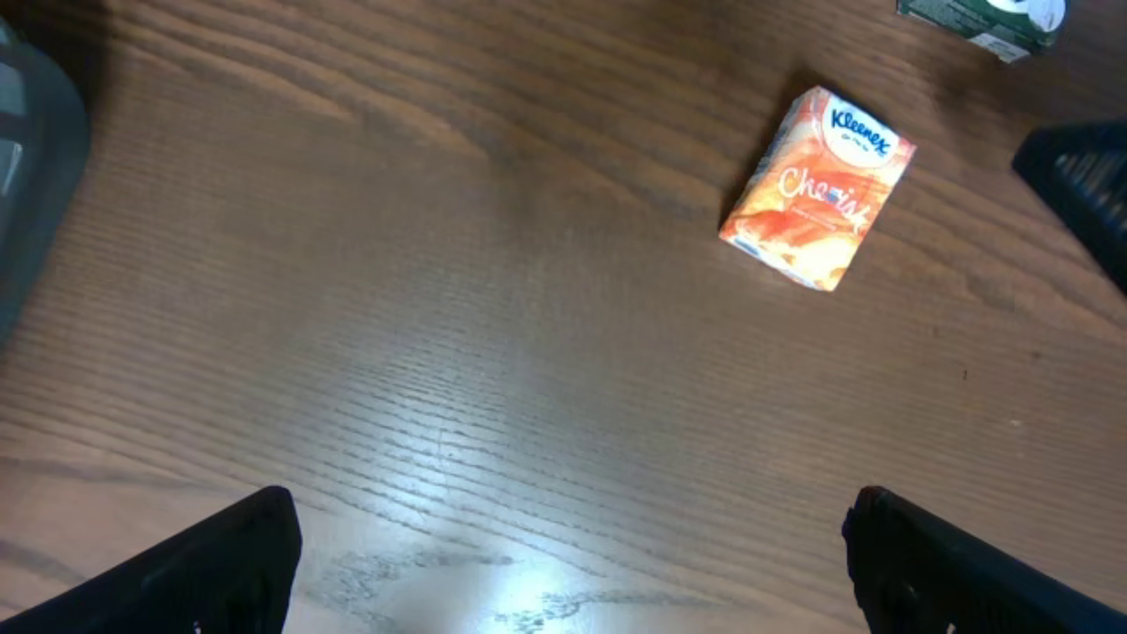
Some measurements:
<question>Left or right: which direction should I push the orange tissue pack to widen its gap from the photo's centre line? Format: JSON</question>
<answer>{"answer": "right"}</answer>
<question>After flipping this image so top swaps with bottom, is the green box located at 1011,27 on the left or right? Format: JSON</question>
<answer>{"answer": "right"}</answer>
